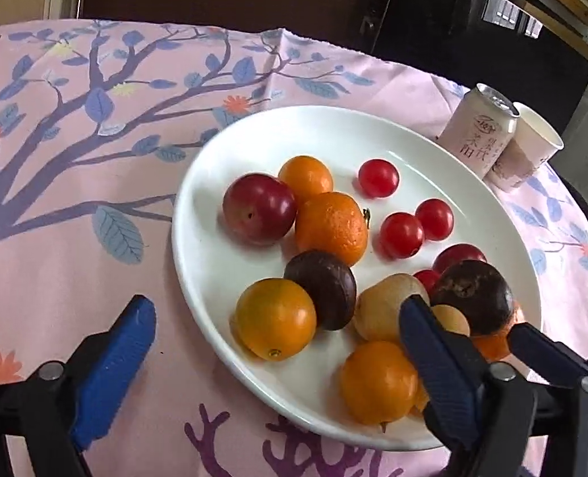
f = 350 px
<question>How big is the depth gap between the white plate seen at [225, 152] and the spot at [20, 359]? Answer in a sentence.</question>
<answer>Behind the spot at [20, 359], at a greater camera distance, sits the white plate seen at [225, 152], by 8.8 centimetres.</answer>
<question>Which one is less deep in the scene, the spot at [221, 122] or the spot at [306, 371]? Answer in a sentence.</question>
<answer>Comparing the spot at [221, 122] and the spot at [306, 371], the smaller distance from the camera belongs to the spot at [306, 371].</answer>
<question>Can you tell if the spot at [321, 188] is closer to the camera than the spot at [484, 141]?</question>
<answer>Yes.</answer>
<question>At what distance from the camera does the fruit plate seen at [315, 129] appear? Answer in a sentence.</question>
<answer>Seen from the camera, the fruit plate seen at [315, 129] lies at a depth of 26.7 centimetres.</answer>
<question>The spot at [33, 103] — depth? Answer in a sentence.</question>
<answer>From the lens, the spot at [33, 103] is about 22.9 centimetres away.</answer>
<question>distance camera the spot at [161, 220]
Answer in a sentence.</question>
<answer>The distance between the lens and the spot at [161, 220] is 20.5 centimetres.</answer>
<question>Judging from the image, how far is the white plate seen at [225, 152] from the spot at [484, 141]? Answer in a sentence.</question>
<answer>The distance separating the white plate seen at [225, 152] and the spot at [484, 141] is roughly 24.0 centimetres.</answer>
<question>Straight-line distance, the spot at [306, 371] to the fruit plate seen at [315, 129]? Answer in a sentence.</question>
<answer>The distance from the spot at [306, 371] to the fruit plate seen at [315, 129] is 18.3 centimetres.</answer>
